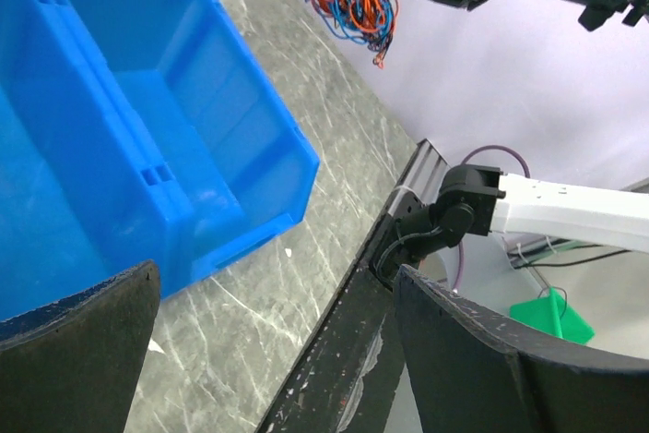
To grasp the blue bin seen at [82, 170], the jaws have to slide left.
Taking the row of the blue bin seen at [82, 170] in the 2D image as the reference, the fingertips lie below it.
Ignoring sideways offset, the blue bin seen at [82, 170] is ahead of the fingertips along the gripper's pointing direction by 5.0in.
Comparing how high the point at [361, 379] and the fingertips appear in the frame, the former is lower.
